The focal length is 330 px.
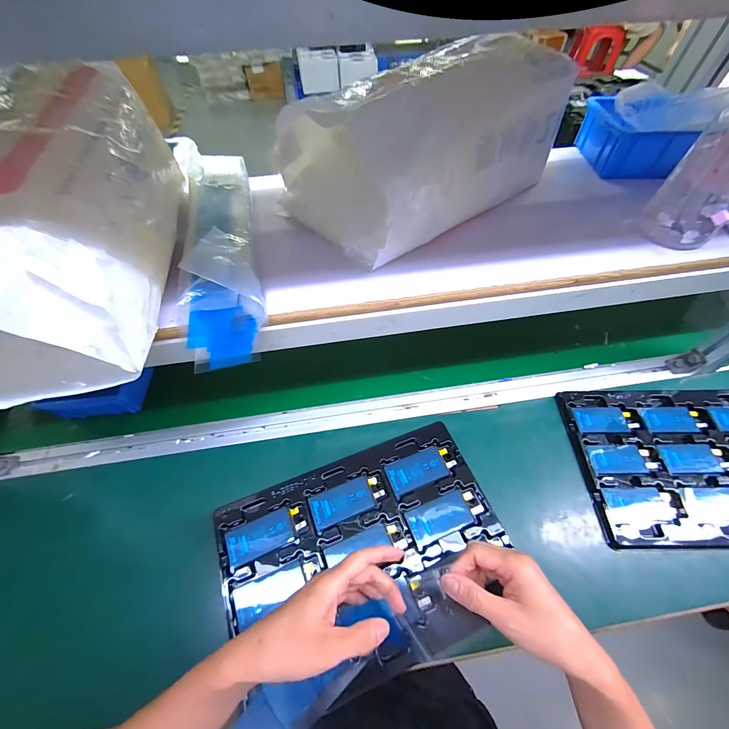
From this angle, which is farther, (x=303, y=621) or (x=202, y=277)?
(x=202, y=277)

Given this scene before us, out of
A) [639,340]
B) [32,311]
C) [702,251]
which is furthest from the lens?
[639,340]

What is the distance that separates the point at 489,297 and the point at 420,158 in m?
0.165

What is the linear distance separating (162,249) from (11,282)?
0.148m

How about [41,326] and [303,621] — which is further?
[303,621]

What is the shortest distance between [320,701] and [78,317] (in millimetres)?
414

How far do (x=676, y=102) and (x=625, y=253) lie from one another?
24.8 cm

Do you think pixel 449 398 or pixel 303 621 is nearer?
pixel 303 621

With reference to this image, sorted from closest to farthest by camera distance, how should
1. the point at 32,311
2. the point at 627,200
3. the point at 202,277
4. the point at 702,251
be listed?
the point at 32,311 < the point at 202,277 < the point at 702,251 < the point at 627,200

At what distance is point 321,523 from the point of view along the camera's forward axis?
41.4 centimetres

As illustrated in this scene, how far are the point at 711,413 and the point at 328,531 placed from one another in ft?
2.013

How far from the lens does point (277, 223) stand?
442mm

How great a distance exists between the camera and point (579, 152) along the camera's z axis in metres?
0.532

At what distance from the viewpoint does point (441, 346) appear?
2.540 ft

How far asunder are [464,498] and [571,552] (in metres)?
0.154

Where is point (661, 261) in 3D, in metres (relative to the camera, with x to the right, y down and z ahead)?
(0.349, -0.122, 0.386)

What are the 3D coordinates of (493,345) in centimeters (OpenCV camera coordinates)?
(29.0, -4.3, 73.4)

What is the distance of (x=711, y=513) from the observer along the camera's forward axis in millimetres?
439

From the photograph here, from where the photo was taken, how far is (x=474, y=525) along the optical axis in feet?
1.345

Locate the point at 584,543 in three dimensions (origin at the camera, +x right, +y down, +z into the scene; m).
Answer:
(0.290, 0.237, 0.433)

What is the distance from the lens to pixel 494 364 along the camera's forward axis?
0.587 metres

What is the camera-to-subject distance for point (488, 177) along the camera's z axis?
394mm

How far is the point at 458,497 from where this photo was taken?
432 mm
